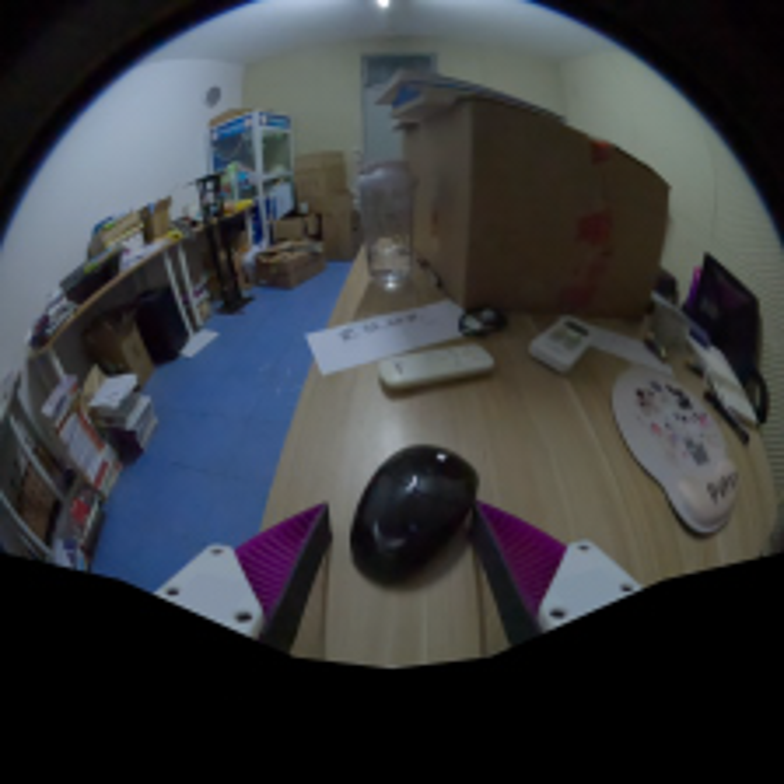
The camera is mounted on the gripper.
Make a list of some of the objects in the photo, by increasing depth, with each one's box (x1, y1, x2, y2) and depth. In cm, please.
1. black computer mouse: [350, 444, 480, 584], 15.9 cm
2. white remote control: [378, 346, 494, 388], 30.3 cm
3. cardboard box: [402, 98, 668, 318], 31.4 cm
4. white remote control: [528, 315, 592, 371], 32.6 cm
5. clear plastic bottle: [357, 161, 413, 290], 36.8 cm
6. white paper sheet: [308, 301, 462, 374], 37.0 cm
7. white paper sheet: [592, 326, 672, 374], 37.2 cm
8. black computer mouse: [458, 308, 508, 336], 38.3 cm
9. cardboard box: [256, 242, 326, 290], 222.6 cm
10. cardboard box: [294, 150, 346, 214], 241.5 cm
11. cardboard box: [273, 217, 308, 242], 251.4 cm
12. cardboard box: [322, 192, 360, 262], 268.8 cm

